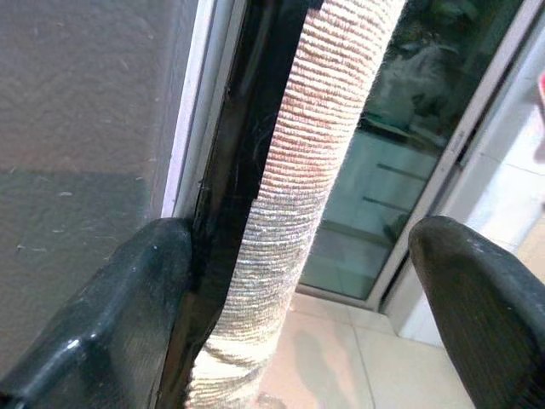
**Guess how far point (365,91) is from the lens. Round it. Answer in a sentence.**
The depth is 9 centimetres.

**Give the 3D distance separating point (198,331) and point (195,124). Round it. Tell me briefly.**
Somewhere around 6 centimetres.

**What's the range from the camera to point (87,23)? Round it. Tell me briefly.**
Close to 7 centimetres.

